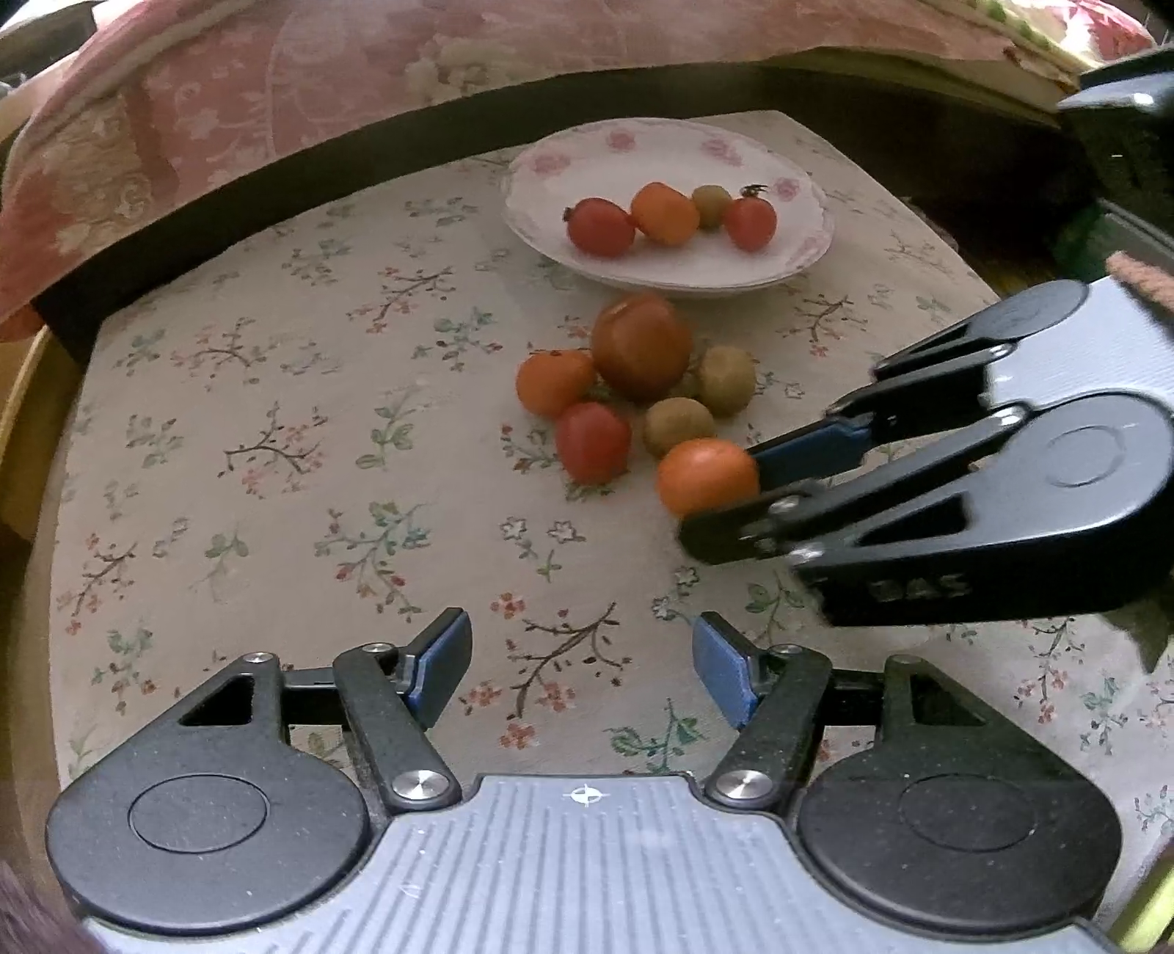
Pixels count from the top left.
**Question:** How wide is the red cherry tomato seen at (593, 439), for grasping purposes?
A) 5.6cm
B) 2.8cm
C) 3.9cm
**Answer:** B

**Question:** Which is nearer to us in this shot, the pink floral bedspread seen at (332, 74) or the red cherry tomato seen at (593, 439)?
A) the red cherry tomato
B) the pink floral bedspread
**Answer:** A

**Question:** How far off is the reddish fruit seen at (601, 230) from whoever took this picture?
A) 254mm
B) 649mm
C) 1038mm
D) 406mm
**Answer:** A

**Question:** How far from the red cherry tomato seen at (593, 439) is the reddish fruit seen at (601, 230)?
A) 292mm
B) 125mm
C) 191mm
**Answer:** B

